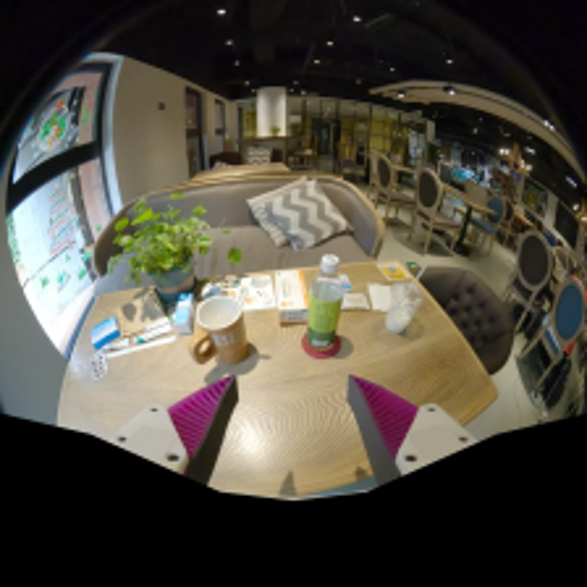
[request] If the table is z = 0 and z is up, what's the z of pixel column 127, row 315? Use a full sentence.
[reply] Relative to the table, the height of pixel column 127, row 315 is 1.3 inches.
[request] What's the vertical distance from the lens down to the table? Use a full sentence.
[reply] The lens's height over the table is 16.4 inches.
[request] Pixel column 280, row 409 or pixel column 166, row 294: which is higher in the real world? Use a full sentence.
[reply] Of pixel column 280, row 409 and pixel column 166, row 294, pixel column 166, row 294 is higher.
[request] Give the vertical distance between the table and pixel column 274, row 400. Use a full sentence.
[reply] Measured up from the table, pixel column 274, row 400 is at 0.0 inches.
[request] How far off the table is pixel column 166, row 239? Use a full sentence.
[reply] Pixel column 166, row 239 is 7.9 inches above the table.
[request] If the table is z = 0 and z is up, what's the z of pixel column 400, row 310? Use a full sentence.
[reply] Pixel column 400, row 310 is 2.5 inches above the table.
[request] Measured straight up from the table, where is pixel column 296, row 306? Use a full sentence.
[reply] Measured up from the table, pixel column 296, row 306 is at 2.0 inches.
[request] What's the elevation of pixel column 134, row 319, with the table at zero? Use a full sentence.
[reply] Measured up from the table, pixel column 134, row 319 is at 0.7 inches.
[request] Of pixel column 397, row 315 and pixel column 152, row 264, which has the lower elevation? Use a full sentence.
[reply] Of pixel column 397, row 315 and pixel column 152, row 264, pixel column 397, row 315 is lower.
